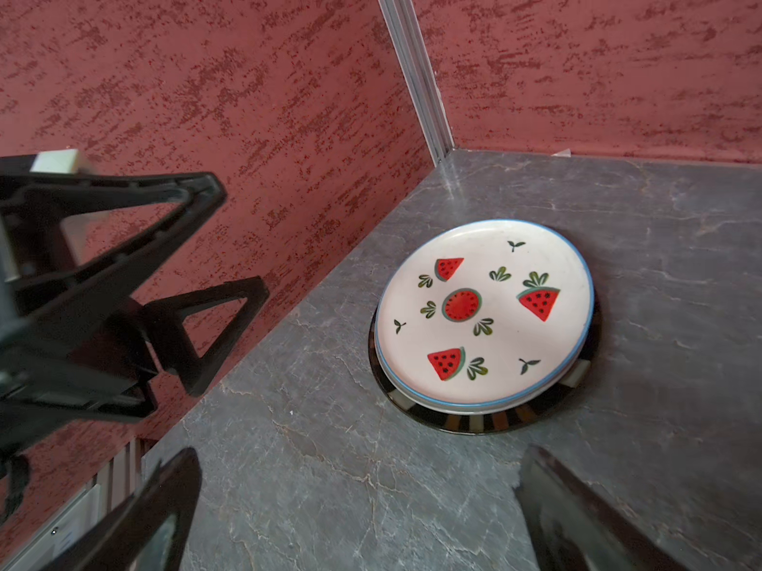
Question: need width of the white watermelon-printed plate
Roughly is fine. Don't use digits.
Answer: twenty centimetres

